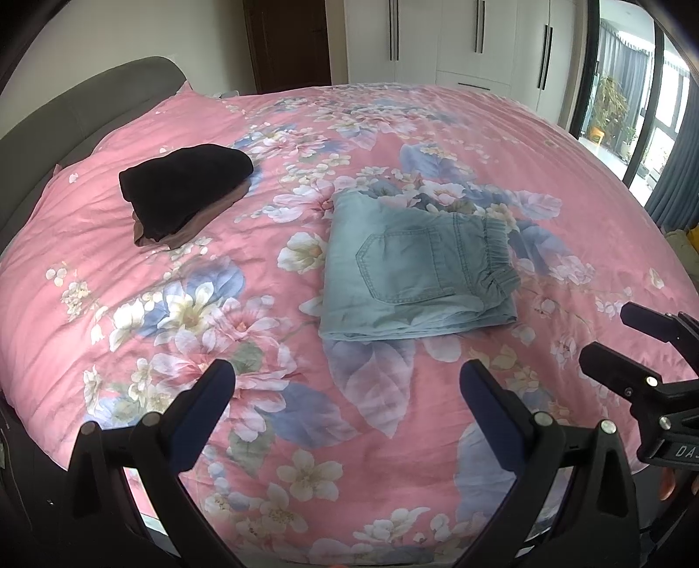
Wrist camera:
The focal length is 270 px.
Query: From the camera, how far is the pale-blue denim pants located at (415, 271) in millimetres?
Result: 327
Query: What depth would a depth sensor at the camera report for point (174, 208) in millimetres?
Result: 394
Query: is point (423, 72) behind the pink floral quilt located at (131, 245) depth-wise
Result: yes
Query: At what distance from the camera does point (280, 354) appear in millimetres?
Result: 282
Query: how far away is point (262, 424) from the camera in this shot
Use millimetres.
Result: 232
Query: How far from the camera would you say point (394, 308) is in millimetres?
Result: 299
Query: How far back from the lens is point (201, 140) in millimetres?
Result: 702
